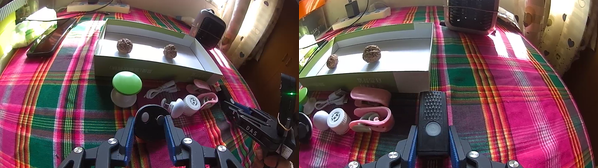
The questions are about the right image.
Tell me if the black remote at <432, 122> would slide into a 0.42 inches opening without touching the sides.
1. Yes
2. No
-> 2
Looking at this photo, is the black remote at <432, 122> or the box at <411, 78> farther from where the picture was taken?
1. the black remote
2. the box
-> 2
